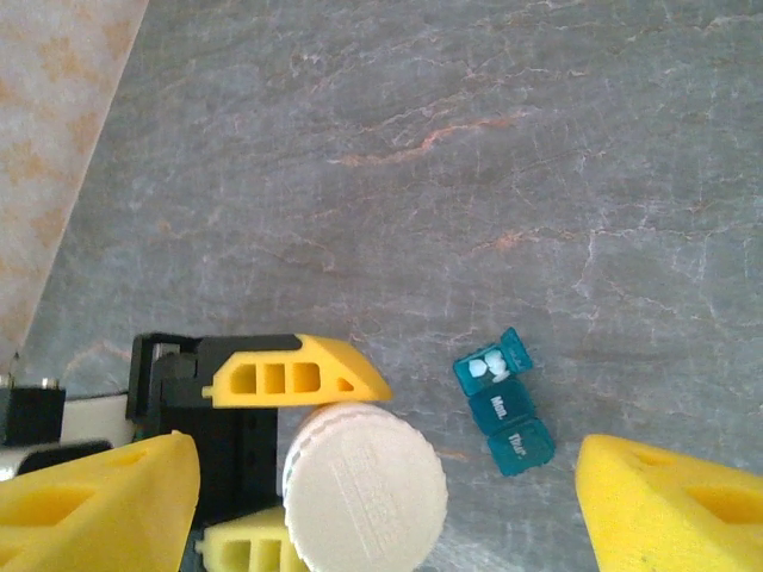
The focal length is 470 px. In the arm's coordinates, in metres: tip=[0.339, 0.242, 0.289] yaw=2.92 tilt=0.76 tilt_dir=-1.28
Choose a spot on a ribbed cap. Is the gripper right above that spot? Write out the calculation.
Ribbed cap: pixel (364, 489)
Where the gripper would land: (432, 440)
Gap right in the image ≈ -0.015 m
Gap up in the image ≈ -0.012 m
Image right, in the arm's axes = (cos(yaw), sin(yaw)) = (cos(2.92), sin(2.92)) = (-0.976, 0.220)
Image up, in the arm's axes = (-sin(yaw), cos(yaw)) = (-0.220, -0.976)
Move = gap right × image right + gap up × image up = -0.015 × (-0.976, 0.220) + (-0.012) × (-0.220, -0.976) = (0.017, 0.008) m
New position = tip + move = (0.339, 0.242) + (0.017, 0.008) = (0.356, 0.250) m
Distance to move = √(0.017² + 0.008²) = 0.019 m
Lined up (within 0.02 m)? 0.019 < 0.02, so yes
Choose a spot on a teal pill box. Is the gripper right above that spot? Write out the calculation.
Teal pill box: pixel (504, 420)
Where the gripper would land: (432, 440)
Gap right in the image ≈ -0.025 m, after correcting for the viewing angle (in raw pixels, the point is right of the landing spot)
Gap up in the image ≈ -0.015 m, after correcting for the viewing angle (in raw pixels, the point is above the landing spot)
Image right, in the arm's axes = (cos(yaw), sin(yaw)) = (cos(2.92), sin(2.92)) = (-0.976, 0.220)
Image up, in the arm's axes = (-sin(yaw), cos(yaw)) = (-0.220, -0.976)
Move = gap right × image right + gap up × image up = -0.025 × (-0.976, 0.220) + (-0.015) × (-0.220, -0.976) = (0.028, 0.009) m
New position = tip + move = (0.339, 0.242) + (0.028, 0.009) = (0.367, 0.251) m
Distance to move = √(0.028² + 0.009²) = 0.029 m
Lined up (within 0.02 m)? 0.029 ≥ 0.02, so no
